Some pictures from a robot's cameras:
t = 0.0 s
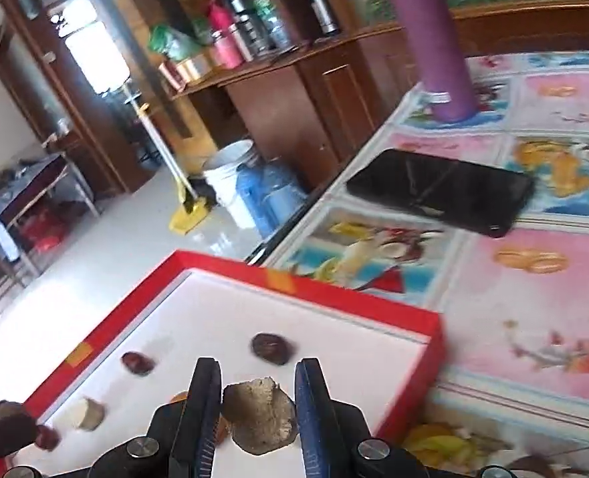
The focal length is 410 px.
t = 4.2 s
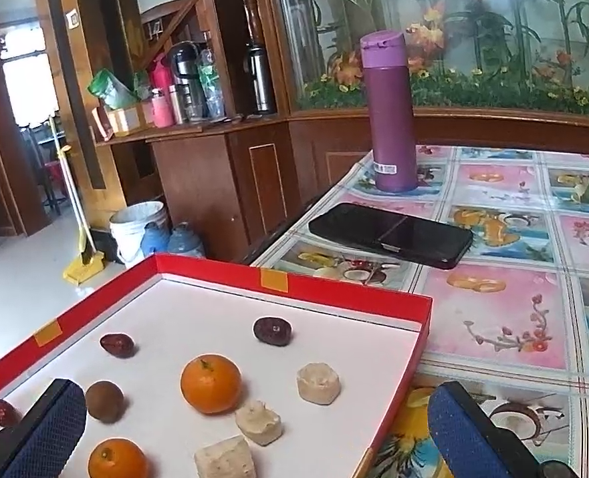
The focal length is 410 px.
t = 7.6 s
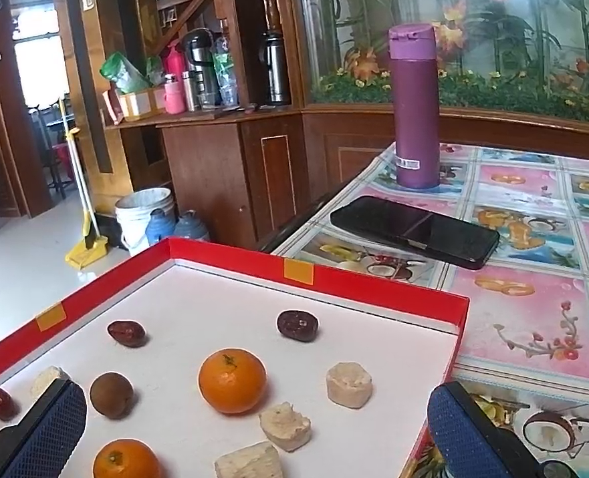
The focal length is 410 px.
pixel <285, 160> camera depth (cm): 159
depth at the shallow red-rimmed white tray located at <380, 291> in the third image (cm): 27
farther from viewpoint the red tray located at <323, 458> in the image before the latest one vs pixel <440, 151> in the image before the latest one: pixel <440, 151> in the image before the latest one
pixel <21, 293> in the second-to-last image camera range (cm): 212
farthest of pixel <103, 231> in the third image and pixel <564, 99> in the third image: pixel <103, 231> in the third image
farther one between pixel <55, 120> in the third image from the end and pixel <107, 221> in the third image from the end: pixel <55, 120> in the third image from the end
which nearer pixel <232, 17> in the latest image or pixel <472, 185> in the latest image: pixel <472, 185> in the latest image
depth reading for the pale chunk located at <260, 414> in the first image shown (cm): 11
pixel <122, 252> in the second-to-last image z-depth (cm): 192
